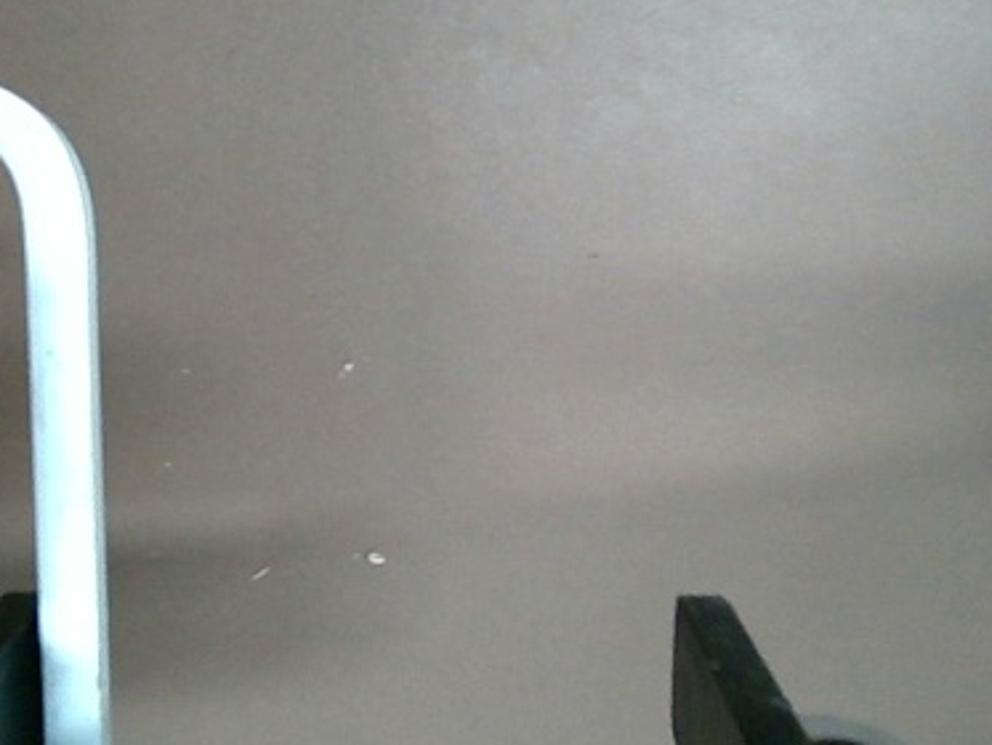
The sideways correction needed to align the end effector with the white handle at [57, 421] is 1.4 inches left.
